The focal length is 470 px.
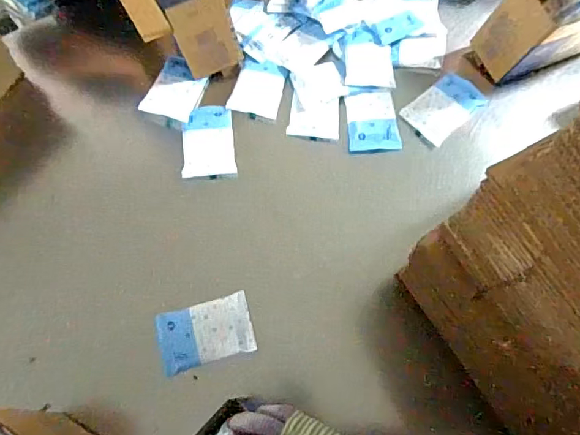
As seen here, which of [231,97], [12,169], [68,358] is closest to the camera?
[231,97]

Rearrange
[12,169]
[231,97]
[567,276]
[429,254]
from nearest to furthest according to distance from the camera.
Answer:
[567,276] < [429,254] < [231,97] < [12,169]

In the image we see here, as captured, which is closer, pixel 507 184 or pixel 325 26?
pixel 507 184

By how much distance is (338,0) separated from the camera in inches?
34.35

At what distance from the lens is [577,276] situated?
39.2 cm

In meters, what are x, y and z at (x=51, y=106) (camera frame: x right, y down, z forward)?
(-0.504, -0.234, 0.975)

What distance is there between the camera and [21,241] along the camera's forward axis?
1.079 m

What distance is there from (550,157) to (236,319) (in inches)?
18.63

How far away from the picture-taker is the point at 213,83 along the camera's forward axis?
34.69 inches

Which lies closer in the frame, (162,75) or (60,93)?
(162,75)

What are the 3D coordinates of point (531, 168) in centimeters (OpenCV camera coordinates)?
(19.9, -4.0, 38.9)

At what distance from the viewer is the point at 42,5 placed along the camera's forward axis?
1.156 m

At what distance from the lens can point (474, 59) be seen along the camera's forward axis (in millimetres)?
884

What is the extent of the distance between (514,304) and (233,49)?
0.592 meters

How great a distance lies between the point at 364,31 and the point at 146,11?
1.290 ft

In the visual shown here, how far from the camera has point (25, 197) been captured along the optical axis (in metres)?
1.044

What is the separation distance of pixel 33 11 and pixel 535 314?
127.2 cm

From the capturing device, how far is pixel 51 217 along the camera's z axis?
106.4cm

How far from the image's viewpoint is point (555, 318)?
1.446 ft

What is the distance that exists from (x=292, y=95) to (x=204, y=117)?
163 millimetres

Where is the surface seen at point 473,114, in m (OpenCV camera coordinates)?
(0.342, -0.193, 0.878)

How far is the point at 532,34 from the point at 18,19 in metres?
1.201

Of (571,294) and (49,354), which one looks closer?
(571,294)
